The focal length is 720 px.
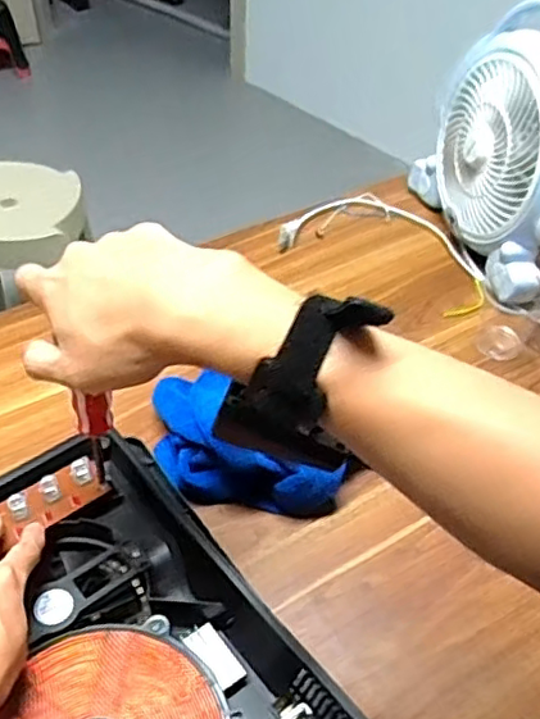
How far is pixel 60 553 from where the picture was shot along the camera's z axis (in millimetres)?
539

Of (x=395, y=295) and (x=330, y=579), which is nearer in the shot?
(x=330, y=579)

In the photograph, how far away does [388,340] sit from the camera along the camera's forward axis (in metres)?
0.32

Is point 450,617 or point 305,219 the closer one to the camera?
point 450,617

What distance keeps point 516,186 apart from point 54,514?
0.56m

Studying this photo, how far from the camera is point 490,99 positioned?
77.8cm

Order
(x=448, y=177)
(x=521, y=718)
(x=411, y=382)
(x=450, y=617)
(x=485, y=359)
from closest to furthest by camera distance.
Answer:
(x=411, y=382) < (x=521, y=718) < (x=450, y=617) < (x=485, y=359) < (x=448, y=177)

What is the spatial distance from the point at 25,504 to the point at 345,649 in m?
0.26

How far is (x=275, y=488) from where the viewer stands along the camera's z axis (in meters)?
0.58

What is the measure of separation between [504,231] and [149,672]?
582 mm

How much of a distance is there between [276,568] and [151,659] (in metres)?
0.14

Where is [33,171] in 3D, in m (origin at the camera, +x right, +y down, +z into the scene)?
(-0.464, -0.370, 1.460)

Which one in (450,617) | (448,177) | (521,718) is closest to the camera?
(521,718)

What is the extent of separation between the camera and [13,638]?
402mm

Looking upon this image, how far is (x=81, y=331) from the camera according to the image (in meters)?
0.36

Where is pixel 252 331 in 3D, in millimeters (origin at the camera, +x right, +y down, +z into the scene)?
(-8, -12, 320)

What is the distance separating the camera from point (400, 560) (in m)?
0.56

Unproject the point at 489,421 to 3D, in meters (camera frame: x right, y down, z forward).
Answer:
(0.094, 0.026, 0.302)

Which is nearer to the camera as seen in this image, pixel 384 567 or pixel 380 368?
pixel 380 368

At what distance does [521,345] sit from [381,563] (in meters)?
0.31

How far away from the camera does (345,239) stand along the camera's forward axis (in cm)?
87.7

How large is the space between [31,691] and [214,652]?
4.63 inches

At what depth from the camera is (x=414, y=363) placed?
0.32 m
